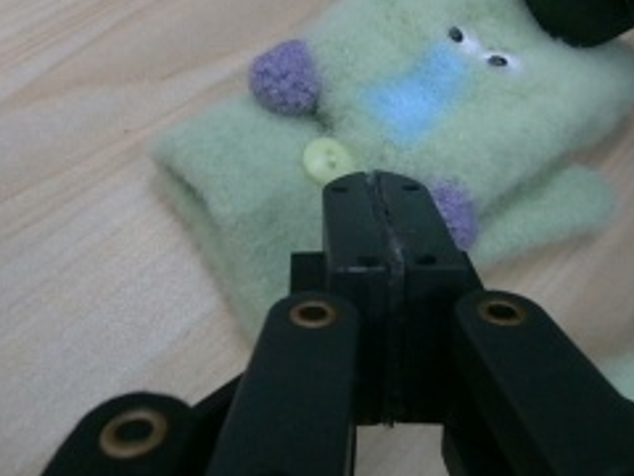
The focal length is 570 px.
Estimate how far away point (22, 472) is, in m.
0.101
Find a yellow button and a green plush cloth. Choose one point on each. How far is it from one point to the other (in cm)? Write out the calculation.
Yellow button: pixel (326, 159), depth ≈ 11.6 cm
Green plush cloth: pixel (447, 96), depth ≈ 12.7 cm
Difference across the image ≈ 3.1 cm
Depth difference = 12.7 - 11.6 = 1.1 cm
Straight-line distance = sqrt(difference across the image^2 + depth difference^2) = sqrt(3.1^2 + 1.1^2) = 3.3 cm
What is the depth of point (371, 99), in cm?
12.5
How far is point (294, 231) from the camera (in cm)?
10.3
